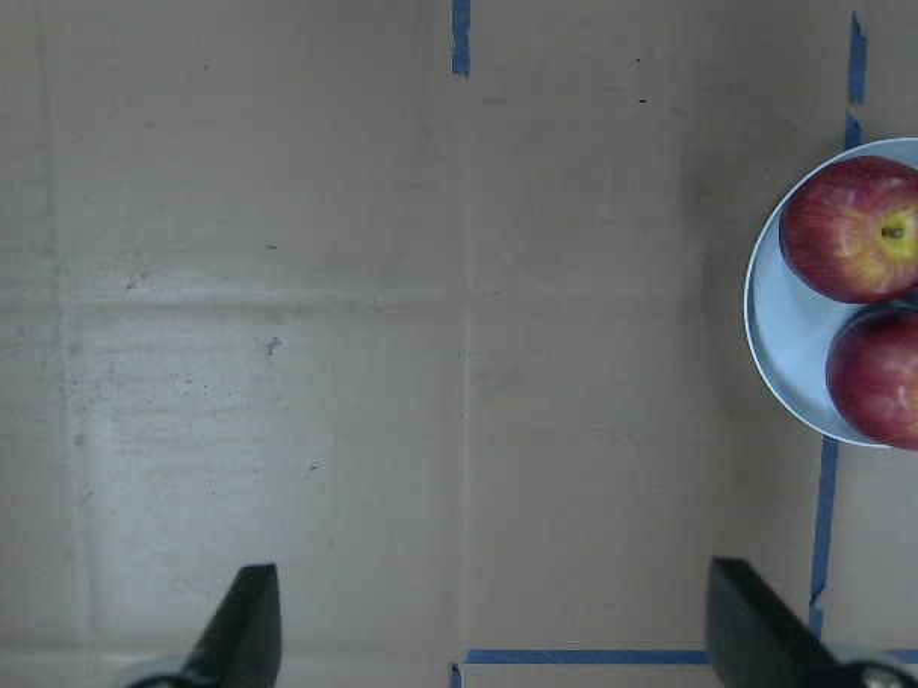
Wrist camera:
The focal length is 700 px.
In the wrist camera image, the vertical offset of the plate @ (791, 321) from the gripper's pointing line is 1.3 inches up.
The lateral shift required before the jaws line up with the plate is 7.9 inches to the right.
Along the tool axis, the plate sits beyond the tool tip by 10.7 inches.
